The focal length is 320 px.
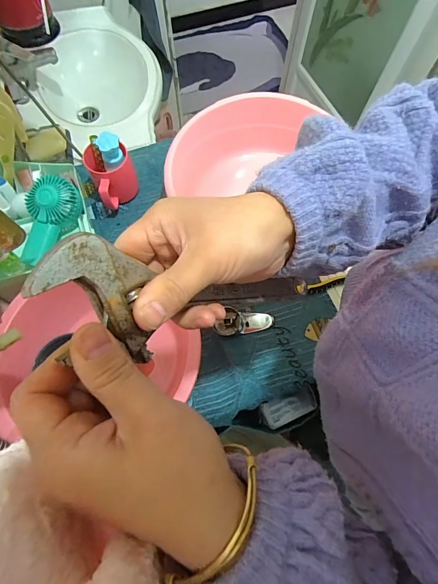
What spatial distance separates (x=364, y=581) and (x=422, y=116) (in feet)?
0.942

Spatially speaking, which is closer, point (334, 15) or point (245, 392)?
point (245, 392)

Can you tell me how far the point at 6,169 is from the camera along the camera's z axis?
560mm

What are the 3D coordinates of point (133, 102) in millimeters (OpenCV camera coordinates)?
(-266, -591, 983)

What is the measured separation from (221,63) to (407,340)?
232.0cm

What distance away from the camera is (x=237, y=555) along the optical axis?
5.50 inches

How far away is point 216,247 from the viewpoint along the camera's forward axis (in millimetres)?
178

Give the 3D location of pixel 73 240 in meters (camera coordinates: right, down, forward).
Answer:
(-0.070, -0.025, 0.152)

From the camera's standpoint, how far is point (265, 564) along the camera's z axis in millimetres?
140

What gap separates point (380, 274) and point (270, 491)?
0.186 meters

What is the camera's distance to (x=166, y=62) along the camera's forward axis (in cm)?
121.8

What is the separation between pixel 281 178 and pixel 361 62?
1417 millimetres

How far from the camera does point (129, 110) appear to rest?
0.997 m

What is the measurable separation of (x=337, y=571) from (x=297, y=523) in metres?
0.022

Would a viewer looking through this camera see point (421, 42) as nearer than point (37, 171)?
No

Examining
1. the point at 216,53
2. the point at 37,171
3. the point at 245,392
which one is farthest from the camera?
the point at 216,53

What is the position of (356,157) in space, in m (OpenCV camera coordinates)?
(0.081, -0.079, 0.186)

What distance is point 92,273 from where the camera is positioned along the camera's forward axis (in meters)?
0.157

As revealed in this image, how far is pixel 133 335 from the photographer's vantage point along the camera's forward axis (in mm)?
168

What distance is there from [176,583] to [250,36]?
2.583m

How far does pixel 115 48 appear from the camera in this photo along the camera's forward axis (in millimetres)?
891

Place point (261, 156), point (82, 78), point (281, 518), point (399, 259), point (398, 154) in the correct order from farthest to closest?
point (82, 78)
point (261, 156)
point (399, 259)
point (398, 154)
point (281, 518)

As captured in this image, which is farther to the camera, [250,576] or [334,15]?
[334,15]
